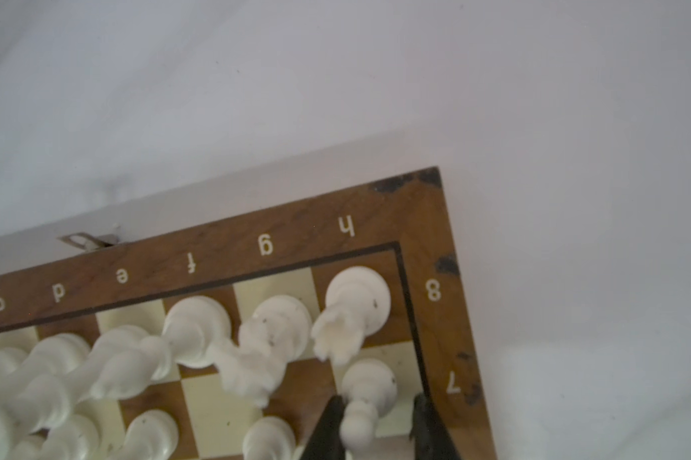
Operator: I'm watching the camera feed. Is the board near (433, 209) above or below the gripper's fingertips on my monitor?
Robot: above
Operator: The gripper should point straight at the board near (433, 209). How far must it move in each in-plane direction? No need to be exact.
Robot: right by 2 centimetres, up by 5 centimetres
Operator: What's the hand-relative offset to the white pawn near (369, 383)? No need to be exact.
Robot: left by 0 centimetres, up by 1 centimetre, forward by 0 centimetres
